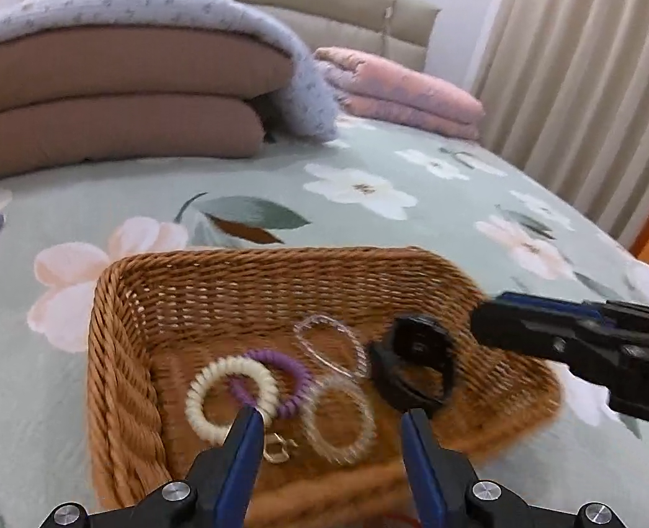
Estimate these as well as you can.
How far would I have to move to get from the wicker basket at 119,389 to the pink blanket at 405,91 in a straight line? Approx. 1303 mm.
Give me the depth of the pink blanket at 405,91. Approx. 1216 mm.
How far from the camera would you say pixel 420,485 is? Approx. 85 mm.
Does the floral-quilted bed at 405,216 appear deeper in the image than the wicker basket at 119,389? Yes.
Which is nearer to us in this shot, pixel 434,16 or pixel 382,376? Pixel 382,376.
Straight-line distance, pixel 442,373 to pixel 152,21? Approx. 585 mm.
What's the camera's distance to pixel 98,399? Approx. 140 mm.
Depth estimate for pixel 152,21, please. Approx. 442 mm.
